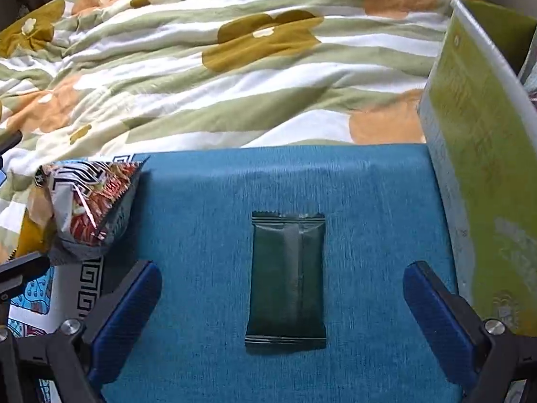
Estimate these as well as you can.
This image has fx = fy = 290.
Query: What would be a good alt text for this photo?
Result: A dark green sealed packet lies on a blue surface between two gripper fingers, with patterned fabric behind it.
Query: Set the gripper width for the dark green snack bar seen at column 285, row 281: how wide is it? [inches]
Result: 2 inches
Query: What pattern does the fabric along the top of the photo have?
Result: It has wavy green and white stripes with large orange and mustard-brown flowers.
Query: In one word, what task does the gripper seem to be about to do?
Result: Grasping
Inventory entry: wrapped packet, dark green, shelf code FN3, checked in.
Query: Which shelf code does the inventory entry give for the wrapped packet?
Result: The shelf code given is FN3.
